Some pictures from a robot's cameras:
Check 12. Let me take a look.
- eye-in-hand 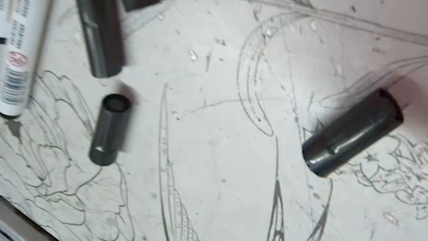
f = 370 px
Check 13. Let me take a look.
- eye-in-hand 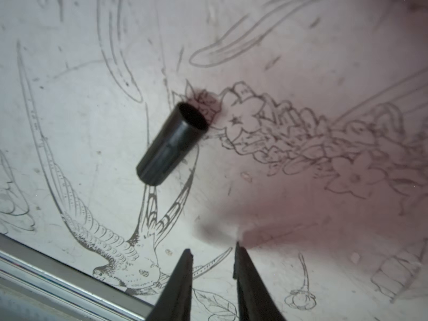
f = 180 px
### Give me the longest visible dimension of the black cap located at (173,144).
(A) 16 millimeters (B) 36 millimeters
B

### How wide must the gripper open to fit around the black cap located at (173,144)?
13 millimeters.

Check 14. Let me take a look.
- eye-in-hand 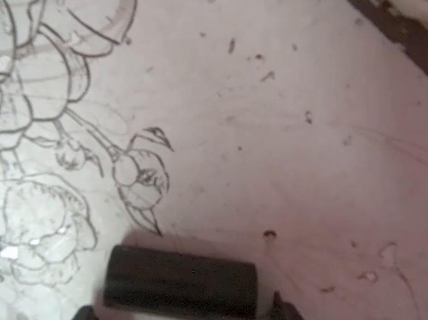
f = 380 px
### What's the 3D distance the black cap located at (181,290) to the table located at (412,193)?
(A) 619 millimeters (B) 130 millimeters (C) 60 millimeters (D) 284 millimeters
C

